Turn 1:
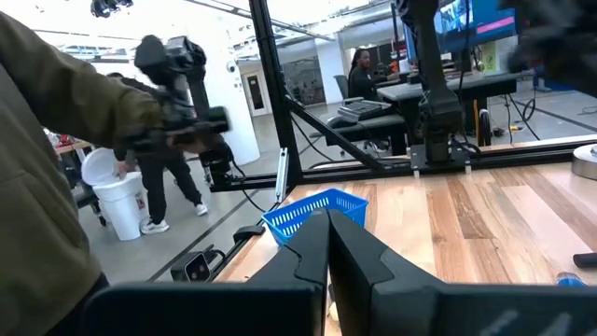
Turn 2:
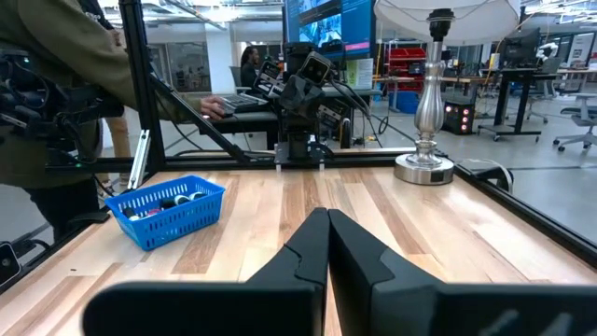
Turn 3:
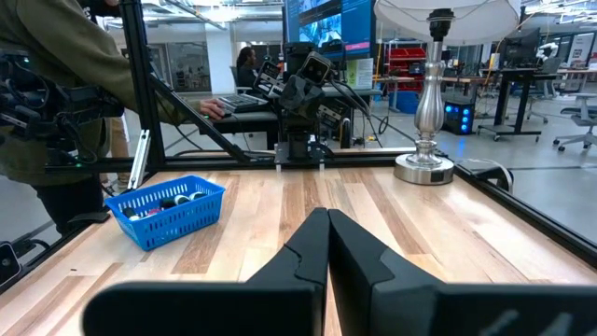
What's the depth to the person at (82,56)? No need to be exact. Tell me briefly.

Depth: 0.73 meters.

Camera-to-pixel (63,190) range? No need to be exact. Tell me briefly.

I'd estimate 0.85 meters.

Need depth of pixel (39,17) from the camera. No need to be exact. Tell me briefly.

That's 0.69 meters.

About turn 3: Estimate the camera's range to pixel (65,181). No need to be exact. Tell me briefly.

Approximately 0.83 meters.

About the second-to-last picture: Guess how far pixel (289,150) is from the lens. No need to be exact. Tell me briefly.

Estimated at 0.76 meters.

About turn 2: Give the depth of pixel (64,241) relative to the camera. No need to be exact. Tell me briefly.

Looks like 0.46 meters.

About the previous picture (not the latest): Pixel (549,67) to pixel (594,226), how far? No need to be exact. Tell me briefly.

~2.81 meters

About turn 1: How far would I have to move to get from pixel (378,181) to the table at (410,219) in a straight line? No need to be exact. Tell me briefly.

It's about 0.22 meters.

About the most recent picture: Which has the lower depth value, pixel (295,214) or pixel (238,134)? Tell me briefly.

Pixel (295,214) is in front.

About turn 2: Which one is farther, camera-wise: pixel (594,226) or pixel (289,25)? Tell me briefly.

I think pixel (594,226).

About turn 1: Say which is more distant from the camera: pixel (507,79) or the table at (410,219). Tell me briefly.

Pixel (507,79) is the farther one.

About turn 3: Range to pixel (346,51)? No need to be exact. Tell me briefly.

It's 1.15 meters away.

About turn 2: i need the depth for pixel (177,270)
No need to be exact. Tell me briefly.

Looks like 0.39 meters.

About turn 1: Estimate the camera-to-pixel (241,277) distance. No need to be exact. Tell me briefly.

0.46 meters from the camera.

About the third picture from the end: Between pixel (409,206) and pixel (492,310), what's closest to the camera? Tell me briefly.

Should be pixel (492,310).

